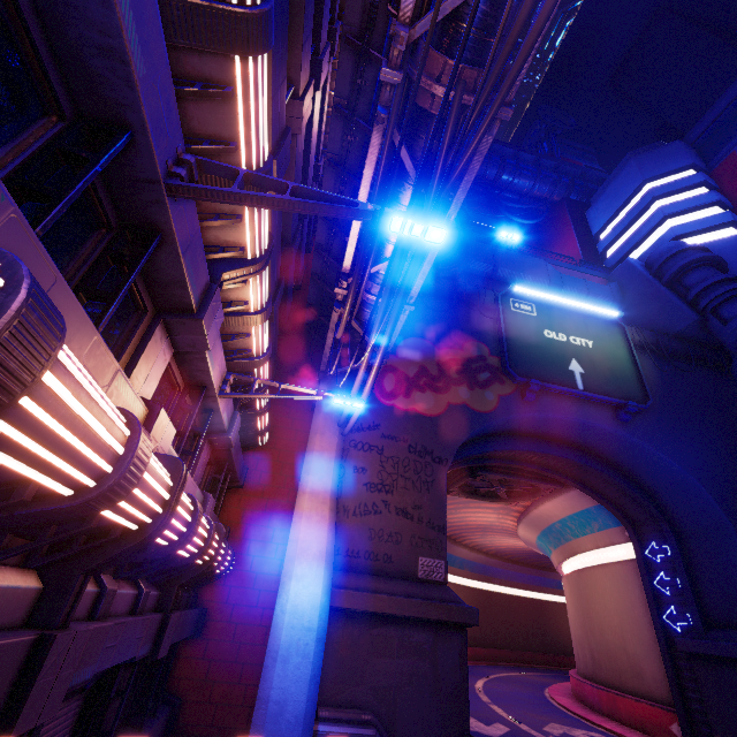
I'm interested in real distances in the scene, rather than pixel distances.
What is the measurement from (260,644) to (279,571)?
2100 millimetres

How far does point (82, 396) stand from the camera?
2.44 m

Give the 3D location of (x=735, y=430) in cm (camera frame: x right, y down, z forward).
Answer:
(1908, 321, 1917)

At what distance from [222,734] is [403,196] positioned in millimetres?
15443

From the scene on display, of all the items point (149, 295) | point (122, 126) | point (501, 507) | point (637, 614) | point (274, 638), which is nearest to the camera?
point (122, 126)

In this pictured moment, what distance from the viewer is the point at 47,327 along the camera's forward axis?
1882 millimetres

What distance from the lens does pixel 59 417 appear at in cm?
226

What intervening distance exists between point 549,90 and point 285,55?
72157 millimetres

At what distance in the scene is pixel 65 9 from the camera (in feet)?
8.93

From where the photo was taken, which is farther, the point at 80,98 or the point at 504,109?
the point at 504,109

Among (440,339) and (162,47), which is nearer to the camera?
(162,47)

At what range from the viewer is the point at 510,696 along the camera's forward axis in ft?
80.2

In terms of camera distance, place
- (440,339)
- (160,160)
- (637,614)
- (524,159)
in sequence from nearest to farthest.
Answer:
(160,160)
(440,339)
(637,614)
(524,159)

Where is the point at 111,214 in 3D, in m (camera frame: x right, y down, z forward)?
(-2.82, -1.68, 4.04)

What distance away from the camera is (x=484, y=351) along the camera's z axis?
1808 cm

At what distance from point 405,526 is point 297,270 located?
521 inches

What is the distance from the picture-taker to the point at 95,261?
392cm

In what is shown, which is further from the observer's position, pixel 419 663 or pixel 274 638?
pixel 419 663

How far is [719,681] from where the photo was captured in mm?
14969

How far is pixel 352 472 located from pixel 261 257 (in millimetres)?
8963

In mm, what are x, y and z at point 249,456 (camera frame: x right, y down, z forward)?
(-4847, 3582, 14984)

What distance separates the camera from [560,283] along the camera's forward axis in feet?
81.5

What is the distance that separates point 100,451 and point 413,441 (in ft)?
41.7
